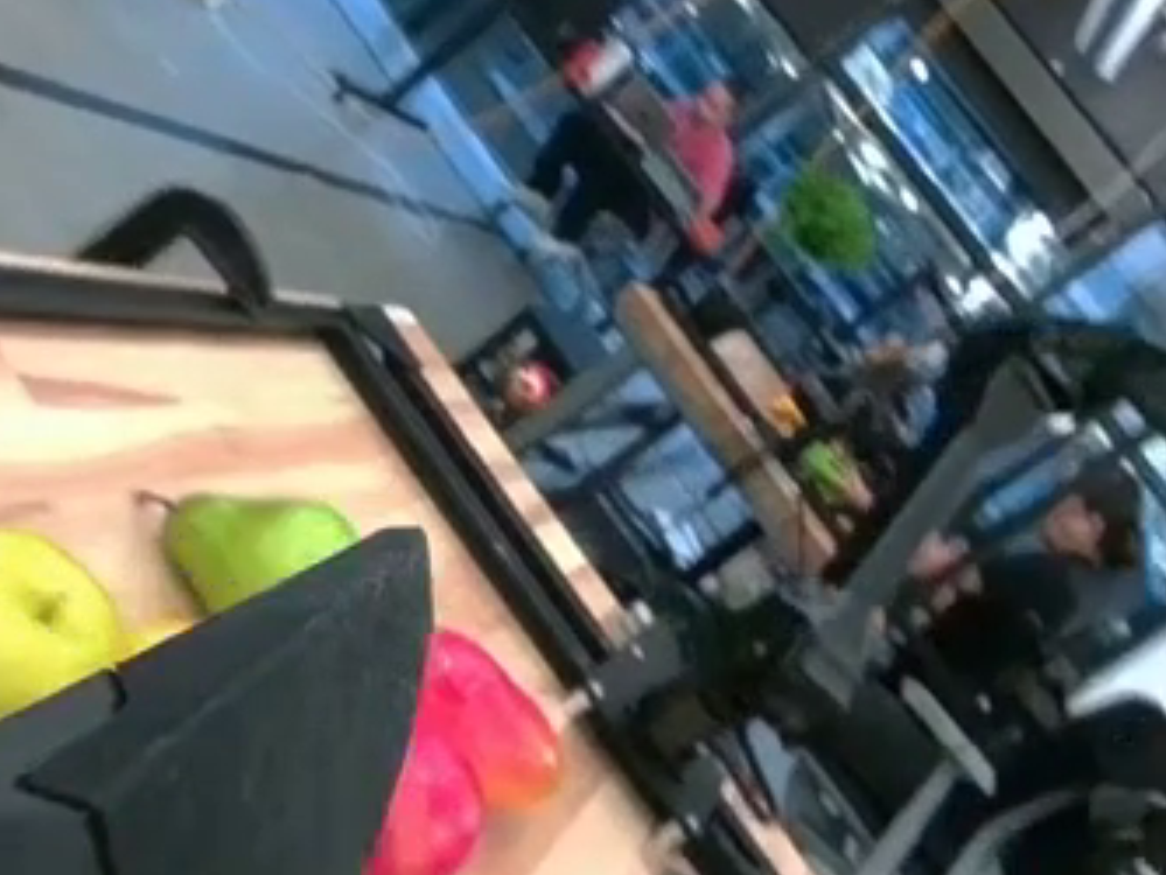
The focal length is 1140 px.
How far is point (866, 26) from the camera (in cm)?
446.9
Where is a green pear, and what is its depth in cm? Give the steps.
Pixel: (243, 544)
Edges: (175, 569), (313, 500)
Apparent span = √((313 − 175)² + (569 − 500)²) = 154 px
Physical span ≈ 6.6 cm
Depth = focal length × physical span ÷ apparent span = 1140 × 6.6 ÷ 154 = 48.9 cm
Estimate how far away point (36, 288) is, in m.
0.540
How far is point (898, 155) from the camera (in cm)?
450.6
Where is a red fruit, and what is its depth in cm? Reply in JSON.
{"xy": [491, 719], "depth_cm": 55.9}
